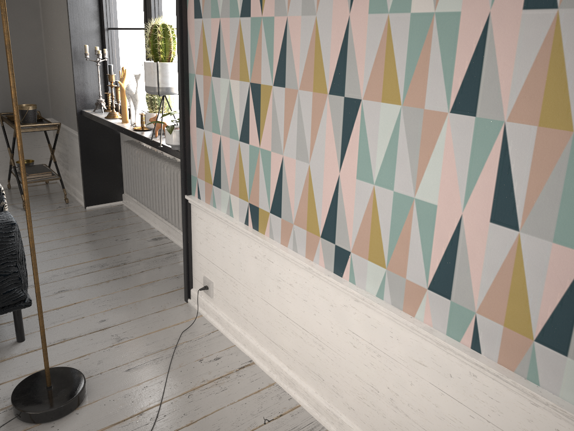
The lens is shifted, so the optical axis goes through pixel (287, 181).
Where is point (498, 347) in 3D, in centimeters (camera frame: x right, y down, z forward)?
(53, 41, 123)

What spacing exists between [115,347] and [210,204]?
77cm

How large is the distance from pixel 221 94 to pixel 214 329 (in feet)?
3.69

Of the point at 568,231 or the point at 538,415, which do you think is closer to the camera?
the point at 568,231

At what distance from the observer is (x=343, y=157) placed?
1.57 metres

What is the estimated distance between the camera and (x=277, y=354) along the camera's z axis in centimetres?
205

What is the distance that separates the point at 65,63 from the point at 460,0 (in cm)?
356

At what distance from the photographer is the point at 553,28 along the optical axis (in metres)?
1.02

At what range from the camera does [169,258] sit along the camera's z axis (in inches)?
124

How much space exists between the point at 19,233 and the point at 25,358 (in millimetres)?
540

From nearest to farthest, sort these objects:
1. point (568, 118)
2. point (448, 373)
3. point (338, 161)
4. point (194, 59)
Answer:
point (568, 118) → point (448, 373) → point (338, 161) → point (194, 59)

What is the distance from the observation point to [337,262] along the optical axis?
1.67m

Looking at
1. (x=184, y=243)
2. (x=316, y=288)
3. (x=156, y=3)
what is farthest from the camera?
(x=156, y=3)

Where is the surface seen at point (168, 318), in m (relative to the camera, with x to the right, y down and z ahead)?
(-0.59, 0.68, 2.48)

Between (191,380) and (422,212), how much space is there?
1.25m

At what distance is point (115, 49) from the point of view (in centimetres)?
383

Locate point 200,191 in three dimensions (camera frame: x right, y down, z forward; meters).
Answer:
(-0.42, 0.05, 2.40)

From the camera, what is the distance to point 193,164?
7.95 ft

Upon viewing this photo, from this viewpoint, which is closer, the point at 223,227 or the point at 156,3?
the point at 223,227

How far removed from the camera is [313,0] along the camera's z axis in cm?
158

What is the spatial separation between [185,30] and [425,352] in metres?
1.68

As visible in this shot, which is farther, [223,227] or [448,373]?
[223,227]

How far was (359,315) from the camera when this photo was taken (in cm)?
161
